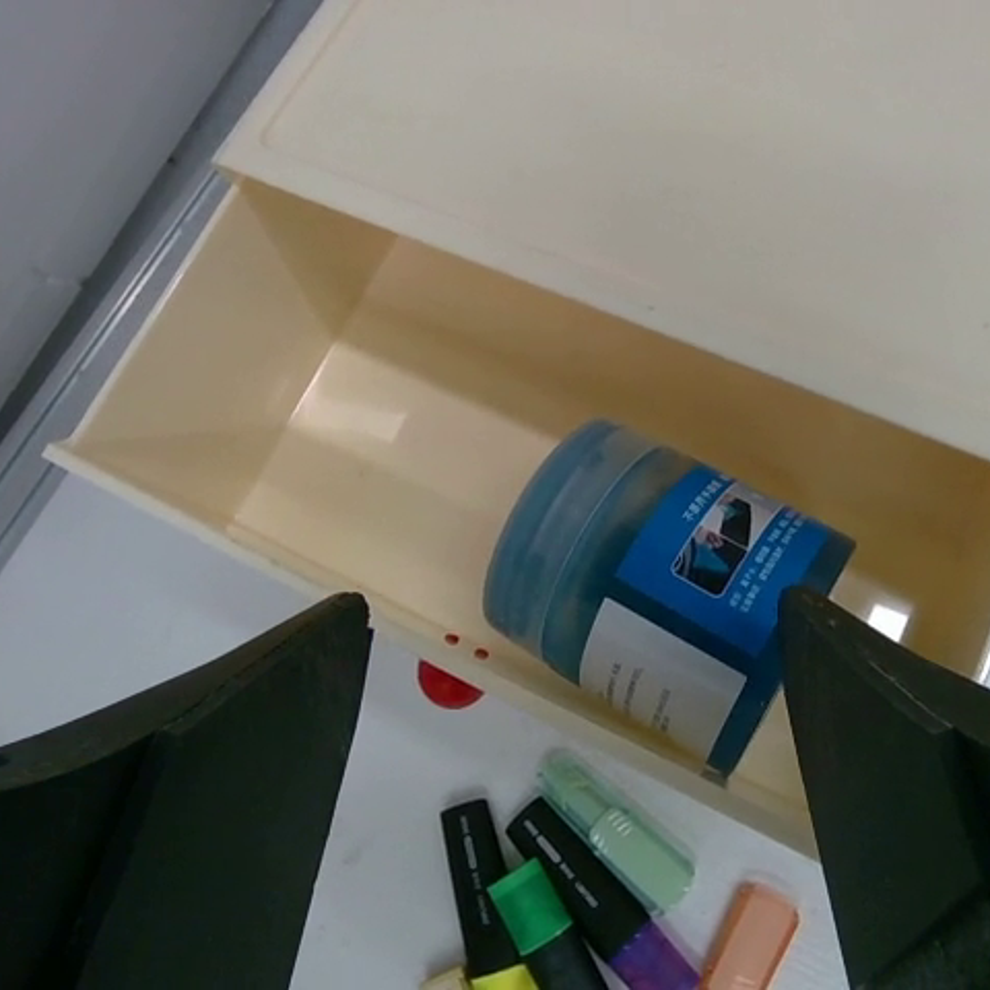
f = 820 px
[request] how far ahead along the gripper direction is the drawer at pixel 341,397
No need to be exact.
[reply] 132 mm
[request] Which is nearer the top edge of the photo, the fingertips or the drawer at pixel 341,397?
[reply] the drawer at pixel 341,397
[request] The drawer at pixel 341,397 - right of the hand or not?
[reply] no
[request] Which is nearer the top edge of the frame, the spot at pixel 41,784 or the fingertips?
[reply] the fingertips
